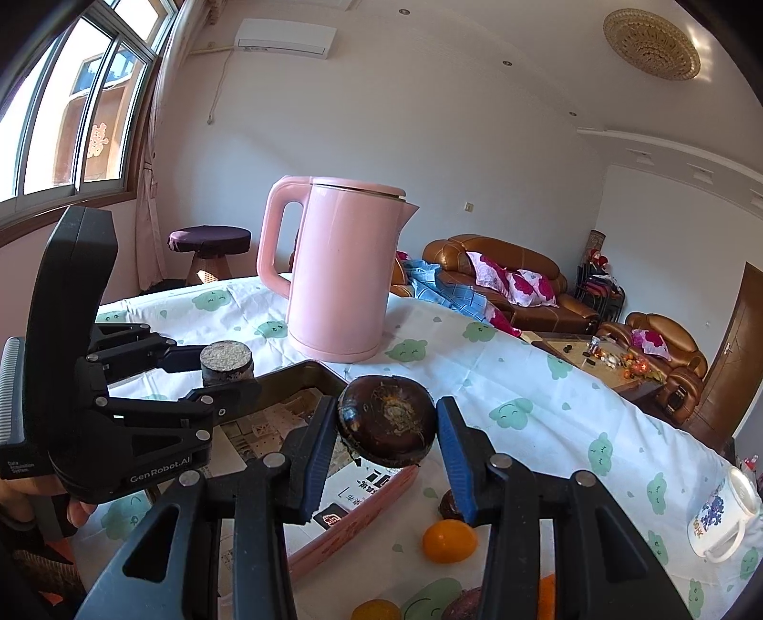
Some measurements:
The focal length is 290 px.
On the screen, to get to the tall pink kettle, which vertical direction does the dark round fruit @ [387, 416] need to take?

up

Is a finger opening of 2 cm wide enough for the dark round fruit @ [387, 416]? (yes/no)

no

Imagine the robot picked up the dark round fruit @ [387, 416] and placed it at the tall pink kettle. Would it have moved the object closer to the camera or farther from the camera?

farther

